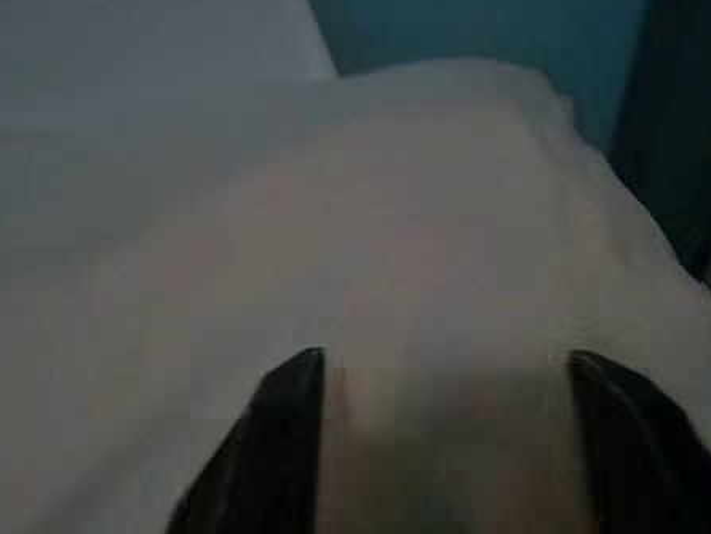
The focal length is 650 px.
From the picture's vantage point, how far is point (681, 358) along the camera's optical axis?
0.412 feet

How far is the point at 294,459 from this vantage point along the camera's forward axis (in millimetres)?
82

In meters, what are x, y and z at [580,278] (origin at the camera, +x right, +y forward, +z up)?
(0.051, 0.144, -0.003)

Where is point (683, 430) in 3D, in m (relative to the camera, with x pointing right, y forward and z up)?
(0.042, 0.081, -0.021)

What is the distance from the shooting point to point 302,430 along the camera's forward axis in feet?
0.284

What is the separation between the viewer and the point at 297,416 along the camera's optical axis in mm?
87

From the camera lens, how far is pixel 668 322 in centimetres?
13.2

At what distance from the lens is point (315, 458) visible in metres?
0.090

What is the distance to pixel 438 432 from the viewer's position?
12.2 centimetres

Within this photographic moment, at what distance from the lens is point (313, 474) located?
0.089 m

